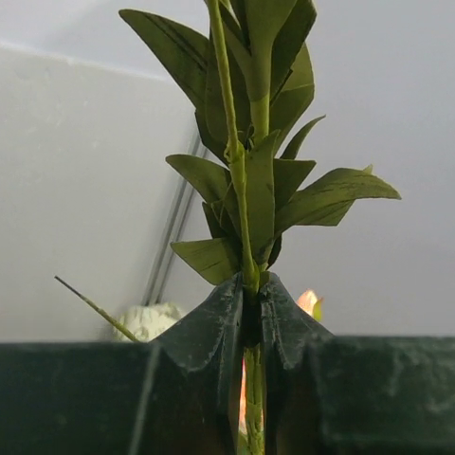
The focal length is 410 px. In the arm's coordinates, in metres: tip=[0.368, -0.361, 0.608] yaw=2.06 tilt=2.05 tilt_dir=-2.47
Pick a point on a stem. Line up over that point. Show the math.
Stem: at (236, 142)
Spot straight below the gripper: (249, 279)
Error right in the image ~ -0.020 m
Error up in the image ~ -0.014 m (measured parallel to the ground, though from here the point appears above the landing spot)
Image right, in the arm's axes = (cos(yaw), sin(yaw)) = (cos(2.06), sin(2.06)) = (-0.470, 0.883)
Image up, in the arm's axes = (-sin(yaw), cos(yaw)) = (-0.883, -0.470)
Move = error right * image right + error up * image up = -0.020 * (-0.470, 0.883) + (-0.014) * (-0.883, -0.470) = (0.022, -0.011) m
Goal = tip + move = (0.368, -0.361) + (0.022, -0.011) = (0.390, -0.372) m
Distance to move = sqrt(0.022**2 + (-0.011)**2) = 0.025 m
Lined up already (within 0.02 m)? 0.025 >= 0.02, so no
